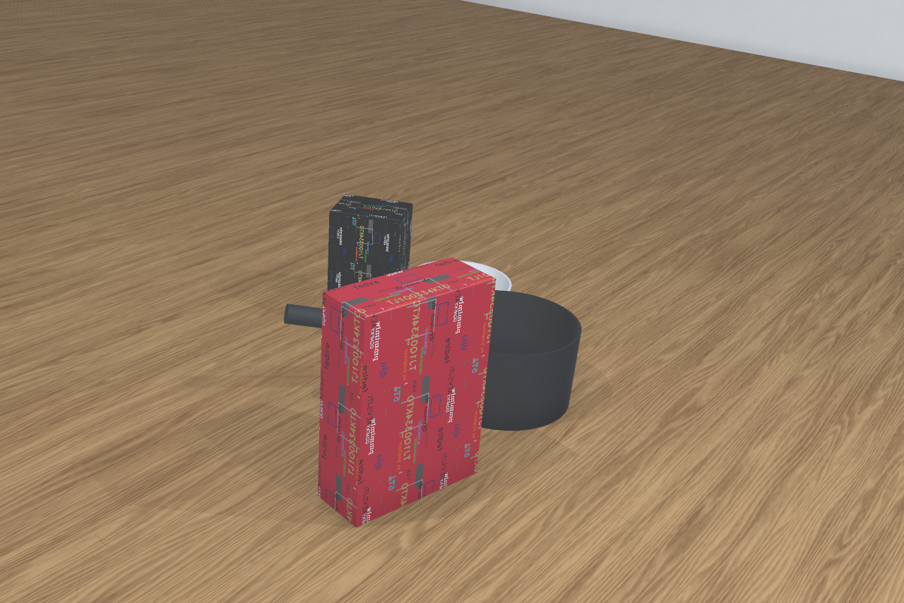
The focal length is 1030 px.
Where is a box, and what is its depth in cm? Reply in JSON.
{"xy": [402, 385], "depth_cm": 93.5}
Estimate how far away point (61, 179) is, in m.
1.781
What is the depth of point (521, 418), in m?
1.136
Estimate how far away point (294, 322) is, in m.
1.100
